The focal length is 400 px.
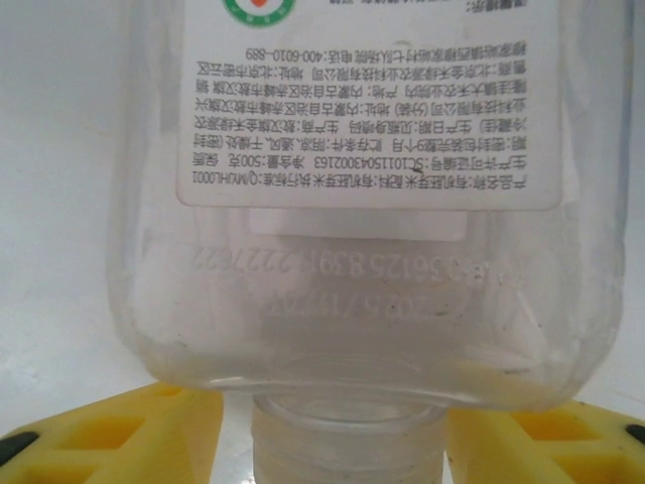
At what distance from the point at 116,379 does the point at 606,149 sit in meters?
0.15

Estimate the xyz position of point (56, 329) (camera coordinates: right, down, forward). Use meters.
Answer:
(-0.079, 0.026, 0.116)

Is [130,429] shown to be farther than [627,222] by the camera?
No

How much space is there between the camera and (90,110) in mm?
118

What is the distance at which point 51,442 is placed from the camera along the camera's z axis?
0.06 m

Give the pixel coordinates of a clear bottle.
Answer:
(353, 303)

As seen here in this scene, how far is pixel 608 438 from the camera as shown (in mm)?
60

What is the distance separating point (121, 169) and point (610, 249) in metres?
0.14

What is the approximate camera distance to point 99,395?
11.4 centimetres

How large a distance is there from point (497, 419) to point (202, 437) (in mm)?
57

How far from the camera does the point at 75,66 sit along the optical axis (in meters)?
0.12

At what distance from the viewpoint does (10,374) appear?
11.7cm

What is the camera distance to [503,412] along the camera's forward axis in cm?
6.9

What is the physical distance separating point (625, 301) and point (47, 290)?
0.16 meters

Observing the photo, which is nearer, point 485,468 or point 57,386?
point 485,468

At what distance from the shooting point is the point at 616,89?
0.11 metres

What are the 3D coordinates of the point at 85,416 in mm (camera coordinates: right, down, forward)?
(-42, 31, 69)
